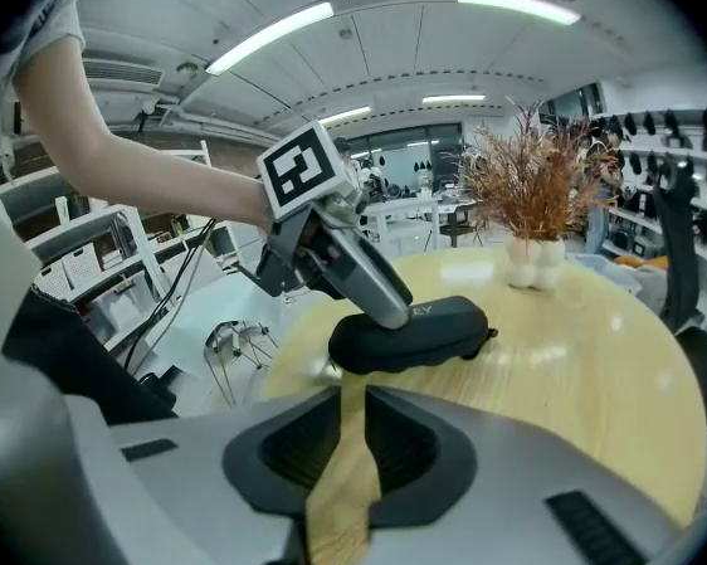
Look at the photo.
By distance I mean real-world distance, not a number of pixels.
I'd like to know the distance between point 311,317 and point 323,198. 21.1 cm
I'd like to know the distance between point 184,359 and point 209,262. 123.9 cm
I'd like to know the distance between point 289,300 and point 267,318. 142.4 cm
